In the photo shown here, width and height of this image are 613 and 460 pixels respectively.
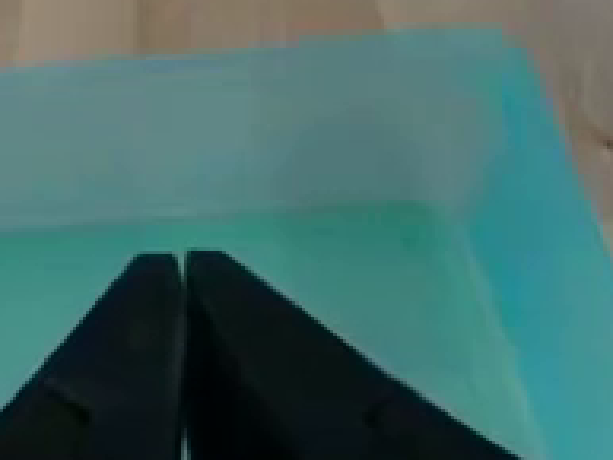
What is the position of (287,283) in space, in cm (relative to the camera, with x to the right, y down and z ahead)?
(-0.8, 1.7, 33.5)

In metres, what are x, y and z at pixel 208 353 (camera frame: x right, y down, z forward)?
(-0.008, 0.010, 0.087)

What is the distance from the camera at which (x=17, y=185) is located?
12.72 inches

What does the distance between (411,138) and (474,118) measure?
0.021m

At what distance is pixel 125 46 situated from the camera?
1.310ft

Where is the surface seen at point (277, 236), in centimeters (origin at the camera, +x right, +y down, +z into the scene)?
(-1.1, 0.2, 34.7)

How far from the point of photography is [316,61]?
30.8cm

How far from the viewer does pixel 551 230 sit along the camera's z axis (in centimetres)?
30.0

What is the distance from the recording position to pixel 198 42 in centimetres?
40.3

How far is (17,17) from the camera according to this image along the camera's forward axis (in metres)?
0.407

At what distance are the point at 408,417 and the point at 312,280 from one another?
0.264 m

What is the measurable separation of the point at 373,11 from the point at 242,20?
0.052 m

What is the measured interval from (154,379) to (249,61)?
239 millimetres

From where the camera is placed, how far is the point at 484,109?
0.322m

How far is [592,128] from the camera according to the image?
38.9 cm

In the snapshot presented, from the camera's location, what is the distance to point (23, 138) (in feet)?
1.012
